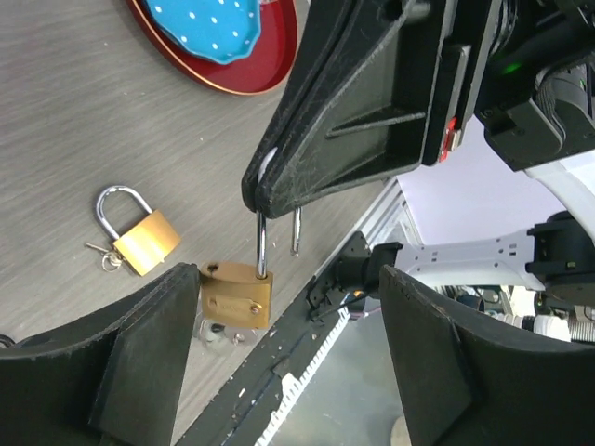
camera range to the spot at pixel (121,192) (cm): 42
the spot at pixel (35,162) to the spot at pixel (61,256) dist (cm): 10
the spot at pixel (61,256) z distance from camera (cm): 37
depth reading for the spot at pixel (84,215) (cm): 39
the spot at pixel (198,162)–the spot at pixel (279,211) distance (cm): 40
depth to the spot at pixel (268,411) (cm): 54
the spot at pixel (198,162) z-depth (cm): 50
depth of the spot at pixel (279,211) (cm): 13
